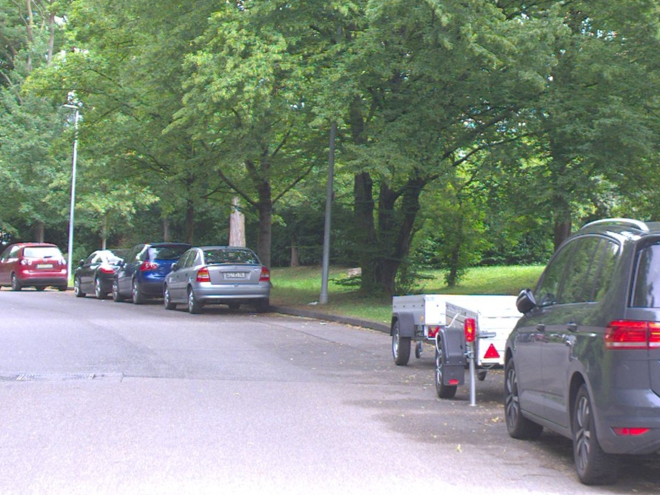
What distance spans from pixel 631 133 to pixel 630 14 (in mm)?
7571

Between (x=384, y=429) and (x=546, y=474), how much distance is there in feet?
9.82

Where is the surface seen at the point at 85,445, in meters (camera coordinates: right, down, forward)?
(-1.80, 1.44, 13.95)

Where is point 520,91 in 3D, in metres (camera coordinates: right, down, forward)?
(3.71, -3.03, 36.72)

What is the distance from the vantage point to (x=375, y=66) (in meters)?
36.1

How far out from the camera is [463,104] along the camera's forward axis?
122ft

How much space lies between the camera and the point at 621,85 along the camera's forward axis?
3618 cm

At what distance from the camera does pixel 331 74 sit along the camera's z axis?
1444 inches

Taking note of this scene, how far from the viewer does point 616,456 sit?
1120 cm

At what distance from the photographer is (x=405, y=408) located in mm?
16994

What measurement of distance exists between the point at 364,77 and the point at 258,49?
208 cm

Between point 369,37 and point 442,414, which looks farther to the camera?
point 369,37

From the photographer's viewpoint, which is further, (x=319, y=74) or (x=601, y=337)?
(x=319, y=74)

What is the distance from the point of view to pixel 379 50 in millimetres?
35955

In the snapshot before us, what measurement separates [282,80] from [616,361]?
2492 centimetres

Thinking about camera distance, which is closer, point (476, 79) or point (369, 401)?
point (369, 401)

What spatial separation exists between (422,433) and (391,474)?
2720 millimetres

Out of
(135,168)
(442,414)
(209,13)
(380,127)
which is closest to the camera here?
(442,414)

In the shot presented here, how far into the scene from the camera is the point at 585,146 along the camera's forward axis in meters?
36.0

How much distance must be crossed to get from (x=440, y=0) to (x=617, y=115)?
478 centimetres

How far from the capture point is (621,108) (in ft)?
117

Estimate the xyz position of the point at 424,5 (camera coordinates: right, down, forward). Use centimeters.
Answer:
(175, -445, 3492)

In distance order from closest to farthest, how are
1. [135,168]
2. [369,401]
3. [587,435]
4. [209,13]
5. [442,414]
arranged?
[587,435] → [442,414] → [369,401] → [209,13] → [135,168]
